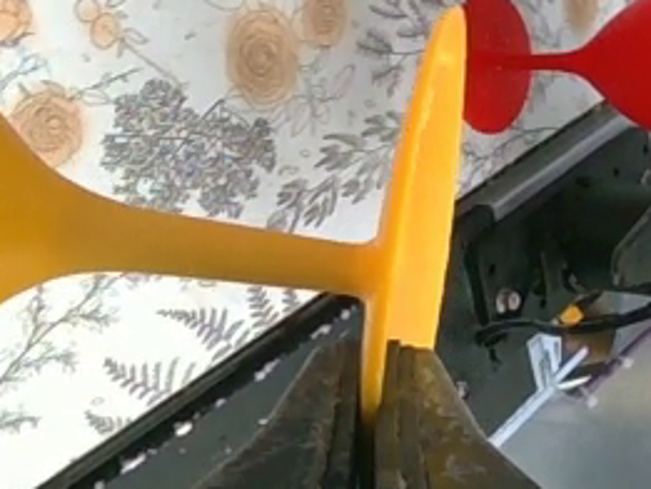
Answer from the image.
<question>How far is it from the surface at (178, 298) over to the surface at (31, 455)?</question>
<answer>8.1 cm</answer>
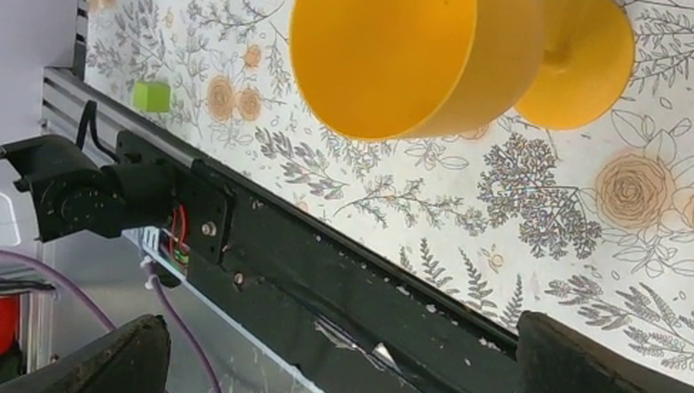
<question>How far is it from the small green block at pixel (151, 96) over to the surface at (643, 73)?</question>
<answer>43.7 cm</answer>
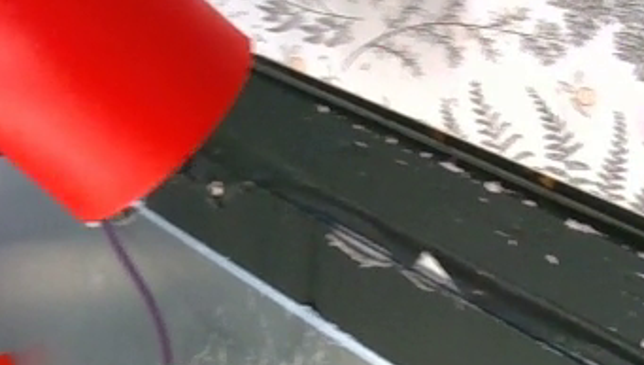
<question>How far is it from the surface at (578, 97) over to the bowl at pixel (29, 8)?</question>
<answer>21.0 cm</answer>
